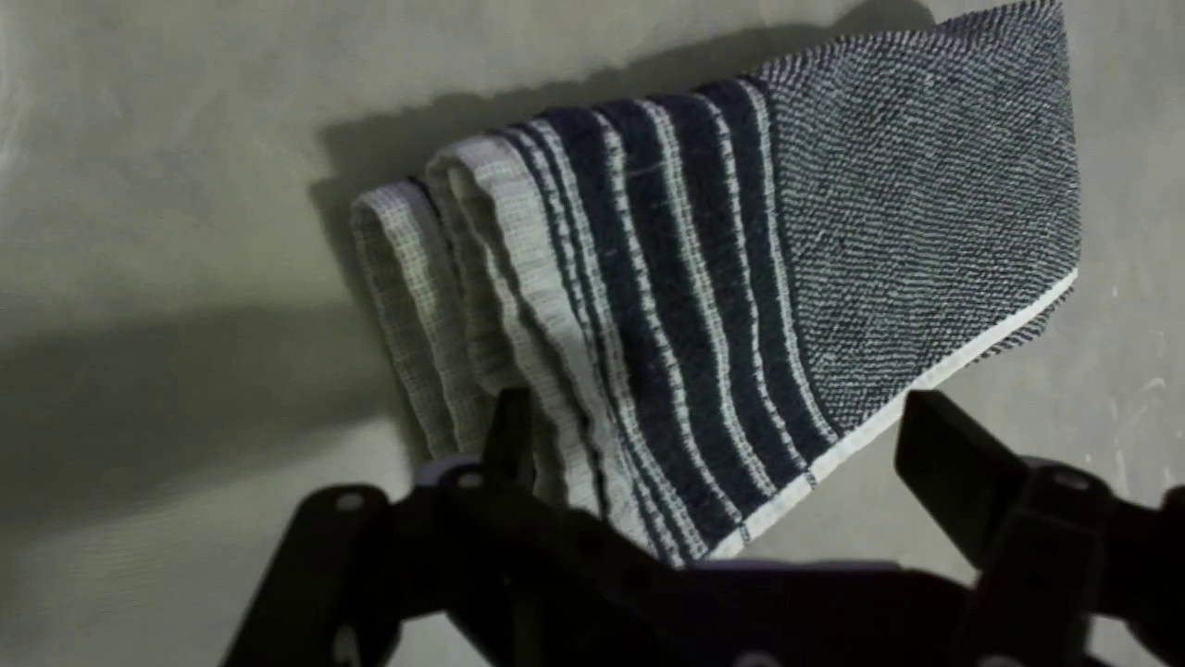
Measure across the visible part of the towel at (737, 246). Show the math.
Physical size ≈ 13.5 cm
Edges: (699, 88), (800, 499)
Apparent size = √((800 - 699)² + (499 - 88)²) = 423 px
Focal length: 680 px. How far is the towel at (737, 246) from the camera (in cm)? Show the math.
Depth = focal length · physical size / apparent size = 680 · 13.5 / 423 = 21.7 cm
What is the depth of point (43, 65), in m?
0.143
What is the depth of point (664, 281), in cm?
19.7
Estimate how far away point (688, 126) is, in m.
0.193
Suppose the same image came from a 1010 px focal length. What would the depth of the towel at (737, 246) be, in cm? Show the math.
Depth = focal length · physical size / apparent size = 1010 · 13.5 / 423 = 32.2 cm
